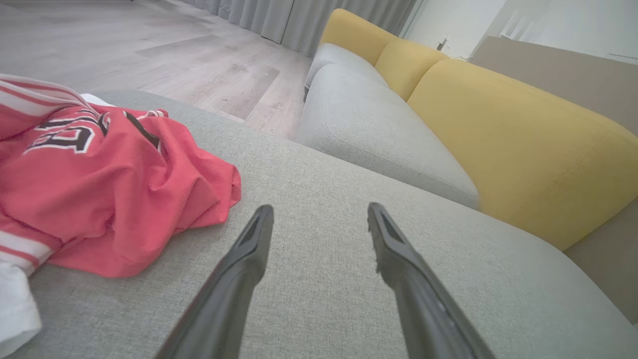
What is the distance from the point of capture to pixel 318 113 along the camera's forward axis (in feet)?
2.559

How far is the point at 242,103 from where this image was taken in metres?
1.359

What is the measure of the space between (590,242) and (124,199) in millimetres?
1136

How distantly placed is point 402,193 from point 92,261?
40.4cm

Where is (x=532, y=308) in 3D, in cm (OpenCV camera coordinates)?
(28.2, 15.7, 30.9)

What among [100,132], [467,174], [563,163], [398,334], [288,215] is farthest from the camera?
[467,174]

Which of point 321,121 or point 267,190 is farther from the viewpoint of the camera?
point 321,121

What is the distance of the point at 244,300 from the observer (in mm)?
71

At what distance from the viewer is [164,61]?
137.5 cm

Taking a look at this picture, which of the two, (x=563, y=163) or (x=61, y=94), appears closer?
(x=61, y=94)

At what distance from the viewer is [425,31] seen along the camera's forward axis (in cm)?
246.0

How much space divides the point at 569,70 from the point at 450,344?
148.7 centimetres

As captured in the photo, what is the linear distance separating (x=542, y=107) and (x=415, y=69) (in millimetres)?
1021

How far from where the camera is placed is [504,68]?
4.347 feet

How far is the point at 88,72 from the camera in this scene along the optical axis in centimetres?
98.9

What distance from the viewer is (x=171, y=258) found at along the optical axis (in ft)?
0.604

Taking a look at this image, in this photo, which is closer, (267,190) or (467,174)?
(267,190)

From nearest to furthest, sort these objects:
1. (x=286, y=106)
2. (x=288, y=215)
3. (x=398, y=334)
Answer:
(x=398, y=334)
(x=288, y=215)
(x=286, y=106)

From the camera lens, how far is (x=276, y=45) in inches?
123.23

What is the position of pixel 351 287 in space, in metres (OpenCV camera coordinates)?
(0.030, 0.090, 0.226)

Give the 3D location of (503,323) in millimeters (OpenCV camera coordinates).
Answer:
(208, 151, 266)

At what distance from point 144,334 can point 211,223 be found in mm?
88

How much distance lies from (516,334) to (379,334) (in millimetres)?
186
